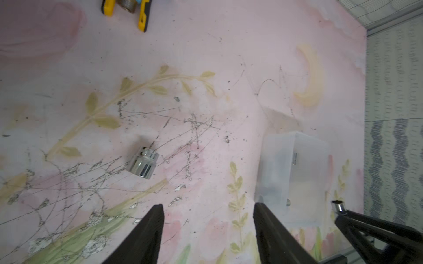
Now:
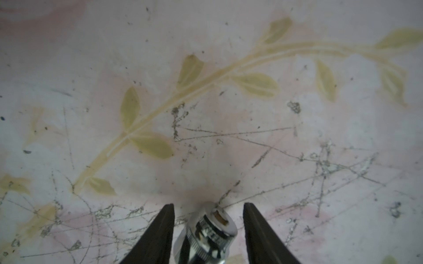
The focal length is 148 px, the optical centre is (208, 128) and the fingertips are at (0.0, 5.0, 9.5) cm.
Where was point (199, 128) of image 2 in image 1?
[133, 110]
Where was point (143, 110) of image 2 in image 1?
[100, 103]
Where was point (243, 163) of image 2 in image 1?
[158, 126]
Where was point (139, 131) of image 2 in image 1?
[97, 115]
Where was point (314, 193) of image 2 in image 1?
[194, 137]
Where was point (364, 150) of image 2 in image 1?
[208, 115]
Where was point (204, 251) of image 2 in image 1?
[147, 159]
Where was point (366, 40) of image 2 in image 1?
[196, 74]
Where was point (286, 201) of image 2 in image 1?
[182, 143]
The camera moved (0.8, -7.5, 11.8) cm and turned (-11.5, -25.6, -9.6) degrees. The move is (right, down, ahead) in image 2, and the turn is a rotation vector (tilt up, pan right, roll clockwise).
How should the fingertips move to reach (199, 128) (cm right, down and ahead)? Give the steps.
In image 1: (133, 110)
Lens distortion: small
Without the rotation = (133, 110) rotated by (11.5, 25.6, 9.6) degrees = (209, 76)
Shift in y = 76 - 128 = -52 px
Pixels from centre = 76 - 128 = -52 px
Depth = (focal length × move down - pixels from centre × move ahead) / shift = (148 × (-7.5) - (-52) × 11.8) / (-52) = (-1110 - (-613.6)) / (-52) = -496.4 / (-52) = 9.5 cm
Right of the camera = (x - centre x) × depth / focal length = (199 - 208) × 9.5 / 148 = -0.6 cm
Down from the camera = (y - centre y) × depth / focal length = (128 - 128) × 9.5 / 148 = 0.0 cm
From the fingertips = (right, down, depth) - fingertips = (-0.6, 0.0, 9.5) - (0.0, 5.0, 9.5) = (-0.6, -5.0, 0.0) cm
Between the fingers? no
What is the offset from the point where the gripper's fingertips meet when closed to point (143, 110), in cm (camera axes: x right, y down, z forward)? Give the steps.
In image 1: (100, 103)
Lens distortion: small
Without the rotation = (100, 103) rotated by (11.5, 25.6, 9.6) degrees = (184, 68)
Shift in y = 68 - 110 = -42 px
Pixels from centre = 68 - 128 = -60 px
Depth = (focal length × move down - pixels from centre × move ahead) / shift = (148 × (-7.5) - (-60) × 11.8) / (-42) = (-1110 - (-708)) / (-42) = -402 / (-42) = 9.6 cm
Right of the camera = (x - centre x) × depth / focal length = (143 - 208) × 9.6 / 148 = -4.2 cm
Down from the camera = (y - centre y) × depth / focal length = (110 - 128) × 9.6 / 148 = -1.2 cm
From the fingertips = (right, down, depth) - fingertips = (-4.2, -1.2, 9.6) - (0.0, 5.0, 9.5) = (-4.2, -6.2, 0.1) cm
Between the fingers? no
